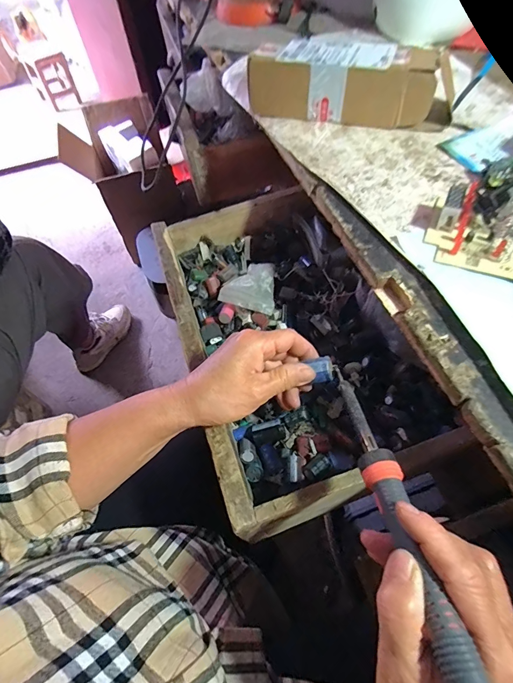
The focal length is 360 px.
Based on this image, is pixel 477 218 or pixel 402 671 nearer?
pixel 402 671

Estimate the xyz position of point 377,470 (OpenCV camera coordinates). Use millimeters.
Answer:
(80, 86, 241)

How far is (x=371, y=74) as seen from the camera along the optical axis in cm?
39.8

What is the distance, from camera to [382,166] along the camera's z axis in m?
0.387

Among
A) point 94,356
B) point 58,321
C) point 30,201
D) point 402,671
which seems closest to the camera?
point 402,671

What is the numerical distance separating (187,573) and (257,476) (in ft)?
0.534

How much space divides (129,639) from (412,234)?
0.386m

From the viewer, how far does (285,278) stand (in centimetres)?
47.1

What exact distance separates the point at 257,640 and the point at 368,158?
500 millimetres

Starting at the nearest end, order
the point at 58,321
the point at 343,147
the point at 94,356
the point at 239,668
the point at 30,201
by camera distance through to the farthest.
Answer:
the point at 239,668 → the point at 343,147 → the point at 58,321 → the point at 94,356 → the point at 30,201

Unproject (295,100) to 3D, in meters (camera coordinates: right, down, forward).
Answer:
(0.047, -0.294, 0.444)

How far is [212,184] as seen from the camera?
0.638 metres

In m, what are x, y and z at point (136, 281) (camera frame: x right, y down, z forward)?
(-0.473, -0.238, 1.434)

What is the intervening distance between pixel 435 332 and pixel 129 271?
137.1cm

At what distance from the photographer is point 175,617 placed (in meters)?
0.284

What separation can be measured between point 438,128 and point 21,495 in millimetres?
553

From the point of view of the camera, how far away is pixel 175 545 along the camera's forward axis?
432mm

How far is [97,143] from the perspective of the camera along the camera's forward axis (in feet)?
4.245

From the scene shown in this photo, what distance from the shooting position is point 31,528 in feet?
0.934

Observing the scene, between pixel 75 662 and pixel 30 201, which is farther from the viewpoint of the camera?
pixel 30 201

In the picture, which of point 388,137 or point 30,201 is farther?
point 30,201

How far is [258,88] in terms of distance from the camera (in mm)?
444

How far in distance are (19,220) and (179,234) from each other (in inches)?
75.20
